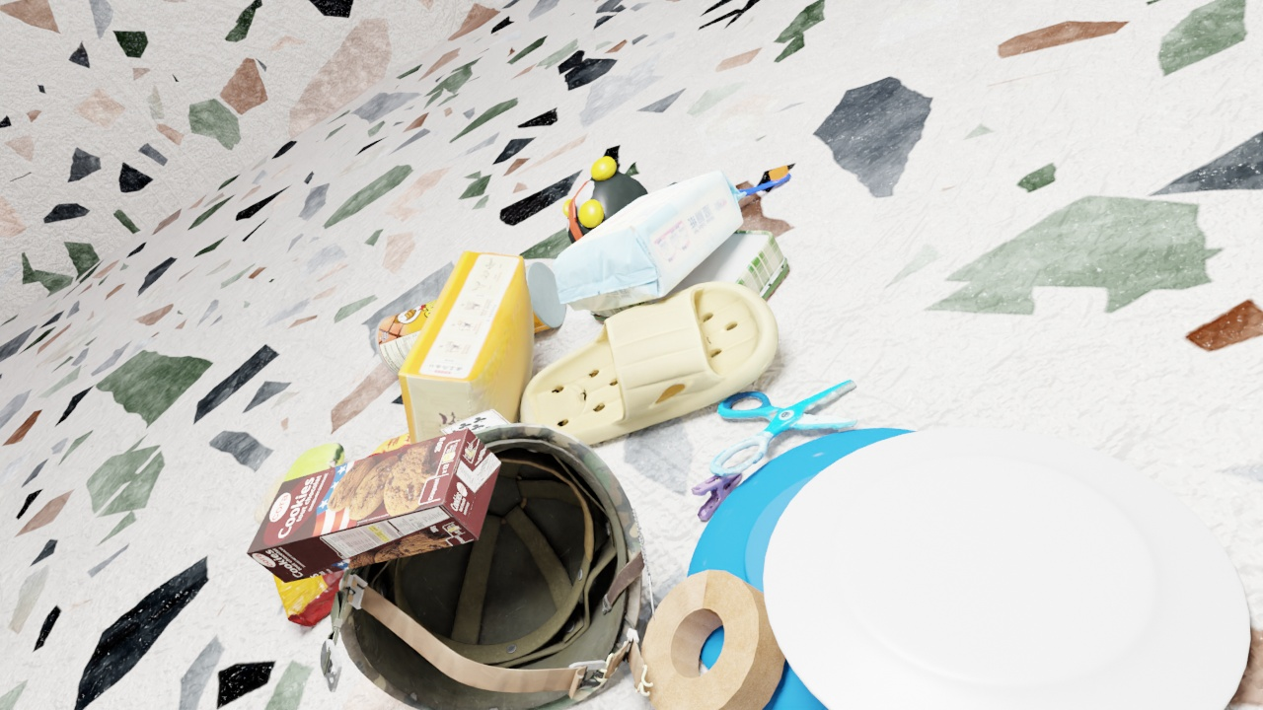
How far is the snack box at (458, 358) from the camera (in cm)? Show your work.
Edges: (465, 251), (465, 418)
Real size across the view ≈ 15.8 cm
Apparent size = 418 - 251 = 167 px
Focal length ≈ 910 px
Distance from the camera = focal length * real size / apparent size = 910 * 15.8 / 167 = 86.1 cm
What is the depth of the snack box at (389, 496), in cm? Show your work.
Edges: (250, 545), (496, 478)
Real size across the view ≈ 14.2 cm
Apparent size = sqrt((496 - 250)^2 + (545 - 478)^2) = 255 px
Distance from the camera = focal length * real size / apparent size = 910 * 14.2 / 255 = 50.7 cm
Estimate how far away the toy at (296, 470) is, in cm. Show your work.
Edges: (255, 511), (343, 449)
Real size across the view ≈ 11.6 cm
Apparent size = sqrt((343 - 255)^2 + (511 - 449)^2) = 108 px
Distance from the camera = focal length * real size / apparent size = 910 * 11.6 / 108 = 97.7 cm
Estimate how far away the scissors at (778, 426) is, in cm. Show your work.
Edges: (716, 475), (851, 420)
Real size across the view ≈ 11.5 cm
Apparent size = sqrt((851 - 716)^2 + (475 - 420)^2) = 146 px
Distance from the camera = focal length * real size / apparent size = 910 * 11.5 / 146 = 71.7 cm
